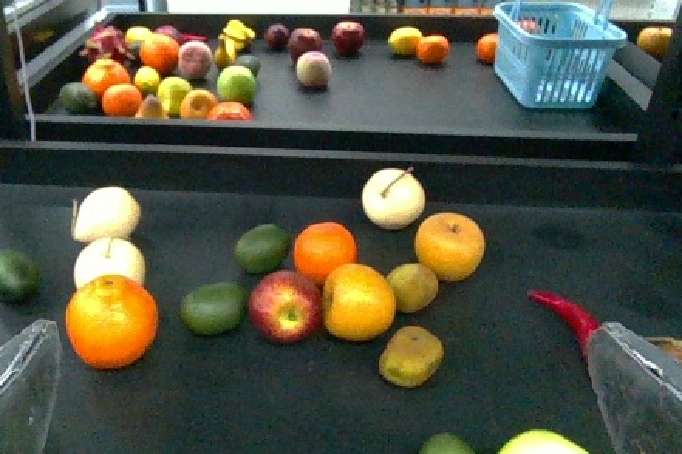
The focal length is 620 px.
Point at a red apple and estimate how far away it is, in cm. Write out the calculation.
Location: (285, 300)
Endpoints: (249, 307), (322, 307)
Apparent span = 322 - 249 = 73 px
Actual span ~ 7.9 cm
Distance from the camera = focal length * actual span / apparent span = 620 * 7.9 / 73 = 67.1 cm
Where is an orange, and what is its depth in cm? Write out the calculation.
Location: (112, 314)
Endpoints: (111, 275), (111, 368)
Apparent span = 368 - 275 = 93 px
Actual span ~ 9.5 cm
Distance from the camera = focal length * actual span / apparent span = 620 * 9.5 / 93 = 63.3 cm
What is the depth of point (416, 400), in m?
0.619
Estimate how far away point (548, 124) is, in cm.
124.4
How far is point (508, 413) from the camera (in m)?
0.606
